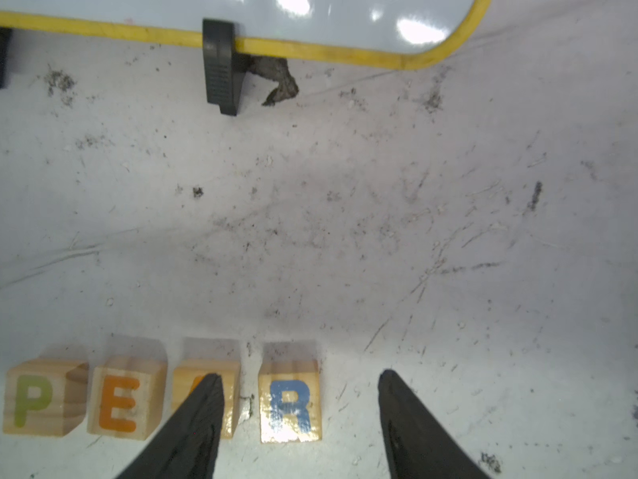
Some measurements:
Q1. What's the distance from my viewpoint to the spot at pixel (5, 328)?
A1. roughly 13.4 centimetres

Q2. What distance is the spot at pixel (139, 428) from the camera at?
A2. roughly 12.5 centimetres

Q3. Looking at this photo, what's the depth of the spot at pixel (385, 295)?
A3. roughly 14.8 centimetres

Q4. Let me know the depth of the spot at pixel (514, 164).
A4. roughly 15.4 centimetres

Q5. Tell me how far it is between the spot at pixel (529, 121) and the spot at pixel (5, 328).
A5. roughly 30.7 centimetres

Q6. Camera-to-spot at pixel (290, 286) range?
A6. roughly 14.5 centimetres

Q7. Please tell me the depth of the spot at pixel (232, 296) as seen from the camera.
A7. roughly 14.2 centimetres

